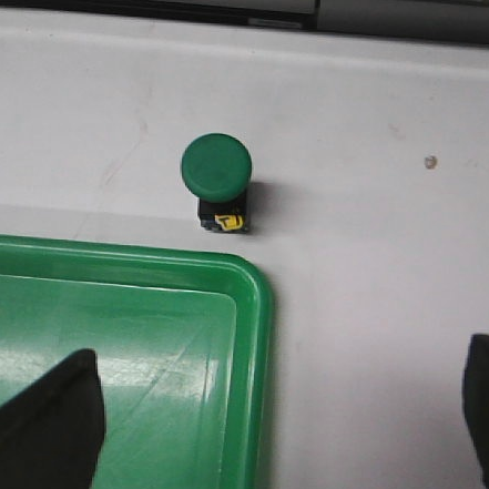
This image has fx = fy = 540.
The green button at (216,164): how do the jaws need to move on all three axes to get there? Left: 3.7 cm, up: 0.4 cm, forward: 18.7 cm.
